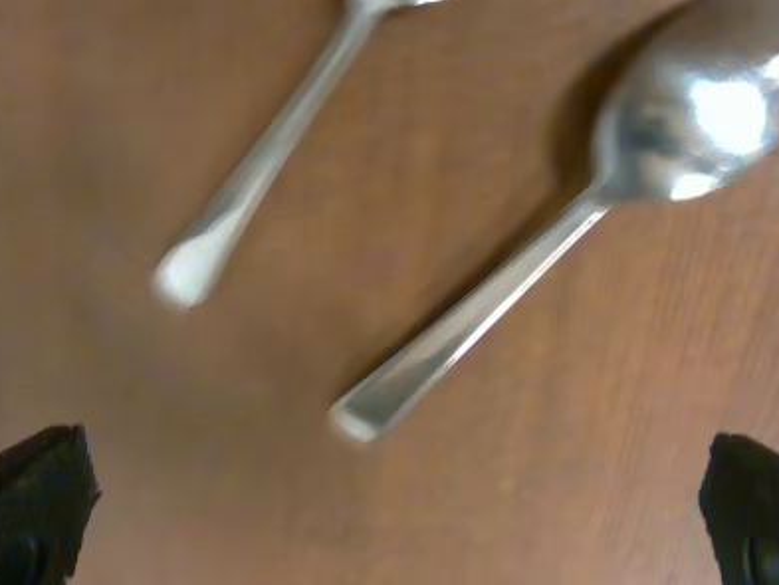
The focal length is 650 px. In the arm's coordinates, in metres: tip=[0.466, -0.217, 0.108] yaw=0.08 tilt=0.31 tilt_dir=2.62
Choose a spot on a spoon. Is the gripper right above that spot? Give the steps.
Spoon: at (704, 106)
Spot straight below the gripper: (487, 250)
Error right in the picture ≈ 0.057 m
Error up in the picture ≈ 0.046 m
Picture right, in the arm's axes = (cos(yaw), sin(yaw)) = (cos(0.08), sin(0.08)) = (0.997, 0.080)
Picture up, in the arm's axes = (-sin(yaw), cos(yaw)) = (-0.080, 0.997)
Move = error right · picture right + error up · picture up = 0.057 · (0.997, 0.080) + 0.046 · (-0.080, 0.997) = (0.053, 0.050) m
New position = tip + move = (0.466, -0.217) + (0.053, 0.050) = (0.519, -0.167) m
Distance to move = √(0.053² + 0.050²) = 0.073 m
Lined up (within 0.02 m)? 0.073 ≥ 0.02, so no
